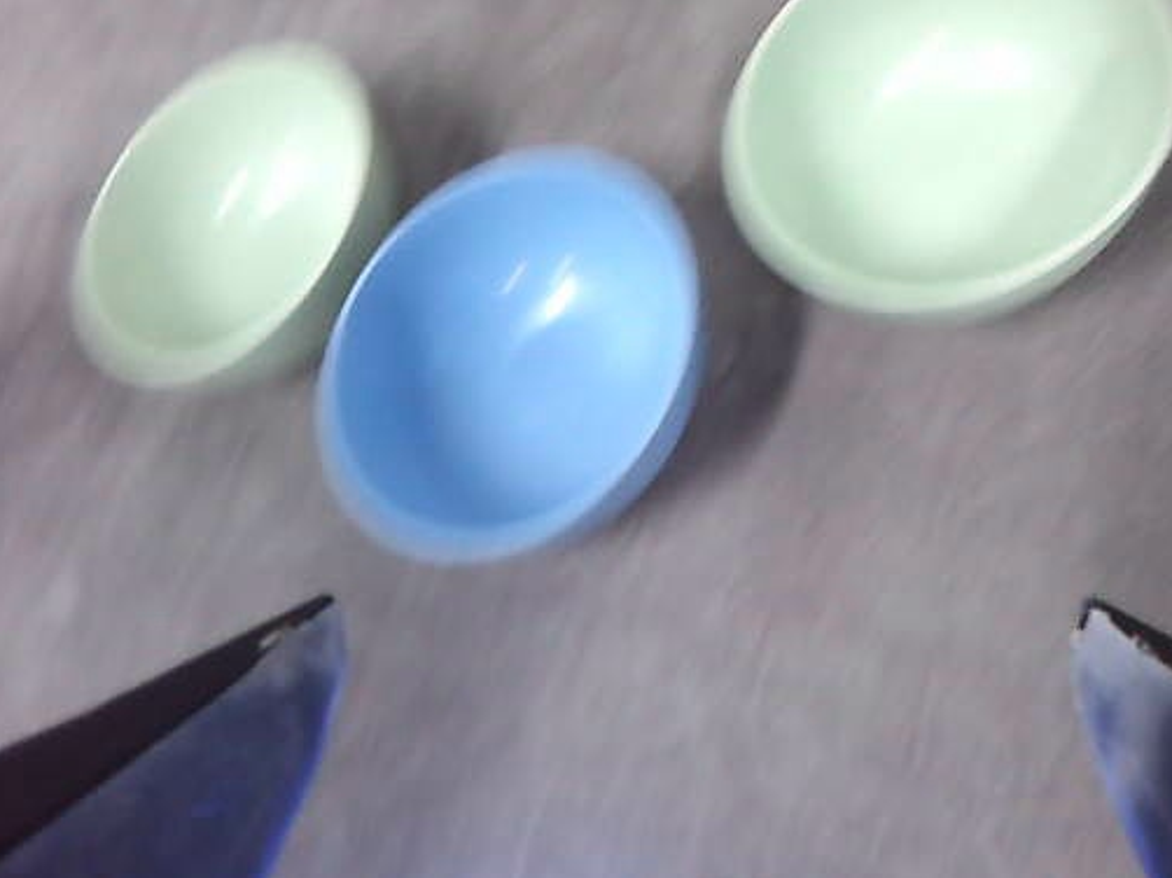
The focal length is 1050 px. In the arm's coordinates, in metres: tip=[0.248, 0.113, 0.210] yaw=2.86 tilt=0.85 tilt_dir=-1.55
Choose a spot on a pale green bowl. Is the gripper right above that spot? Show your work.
Pale green bowl: pixel (958, 110)
Where the gripper would land: (923, 789)
Gap right in the image ≈ 0.031 m
Gap up in the image ≈ 0.230 m
Image right, in the arm's axes = (cos(yaw), sin(yaw)) = (cos(2.86), sin(2.86)) = (-0.961, 0.278)
Image up, in the arm's axes = (-sin(yaw), cos(yaw)) = (-0.278, -0.961)
Move = gap right × image right + gap up × image up = 0.031 × (-0.961, 0.278) + 0.230 × (-0.278, -0.961) = (-0.094, -0.212) m
Goal = tip + move = (0.248, 0.113) + (-0.094, -0.212) = (0.154, -0.099) m
Distance to move = √((-0.094)² + (-0.212)²) = 0.232 m
Lined up (within 0.02 m)? 0.232 ≥ 0.02, so no
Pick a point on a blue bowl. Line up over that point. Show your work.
Blue bowl: pixel (505, 391)
Where the gripper would land: (923, 789)
Gap right in the image ≈ -0.146 m
Gap up in the image ≈ 0.146 m
Image right, in the arm's axes = (cos(yaw), sin(yaw)) = (cos(2.86), sin(2.86)) = (-0.961, 0.278)
Image up, in the arm's axes = (-sin(yaw), cos(yaw)) = (-0.278, -0.961)
Move = gap right × image right + gap up × image up = -0.146 × (-0.961, 0.278) + 0.146 × (-0.278, -0.961) = (0.100, -0.181) m
Goal = tip + move = (0.248, 0.113) + (0.100, -0.181) = (0.348, -0.068) m
Distance to move = √(0.100² + (-0.181)²) = 0.207 m
Already lined up (within 0.02 m)? 0.207 ≥ 0.02, so no
